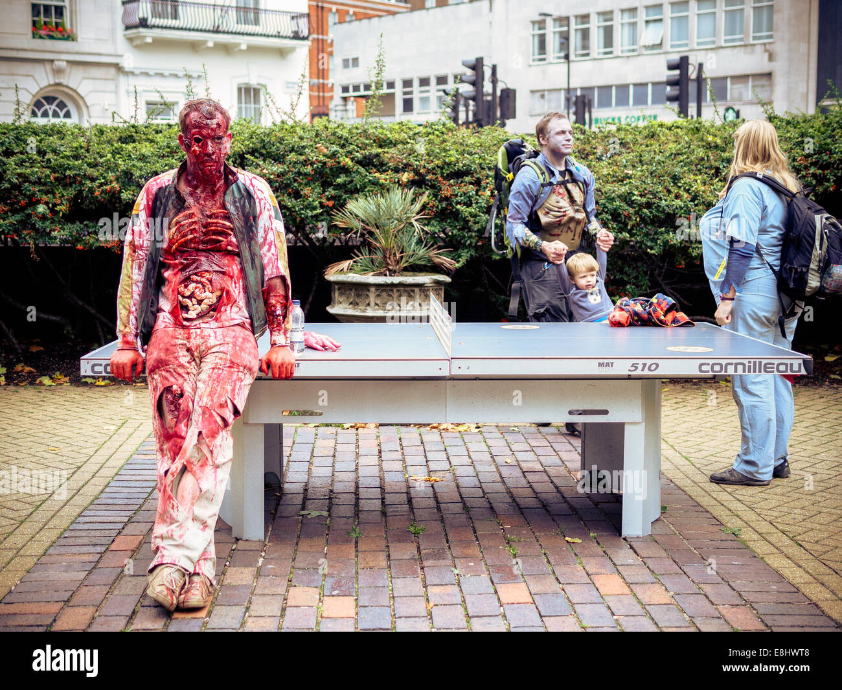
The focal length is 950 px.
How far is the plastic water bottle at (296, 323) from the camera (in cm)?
470.3
